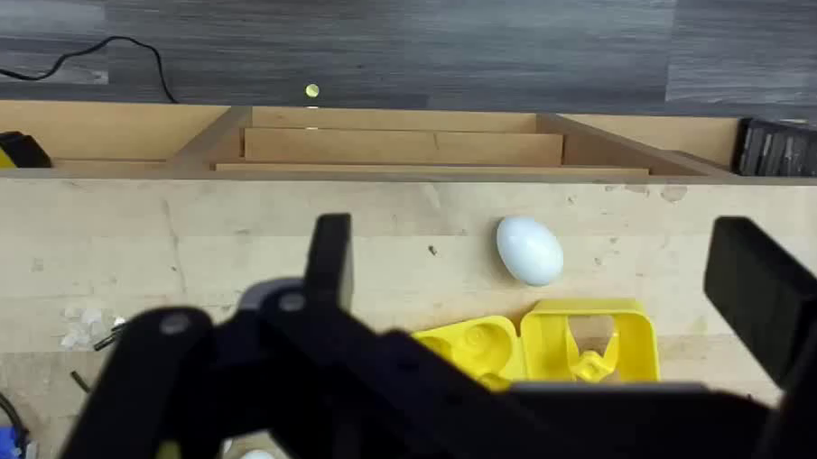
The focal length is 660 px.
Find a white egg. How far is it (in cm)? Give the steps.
Pixel: (531, 251)
Edge pixels: (529, 218), (529, 284)
Apparent span = 284 − 218 = 66 px
True span ≈ 5.2 cm
Depth = focal length × true span / apparent span = 660 × 5.2 / 66 = 52.0 cm
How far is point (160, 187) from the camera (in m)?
0.51
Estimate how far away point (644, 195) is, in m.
0.56
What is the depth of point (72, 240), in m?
0.50
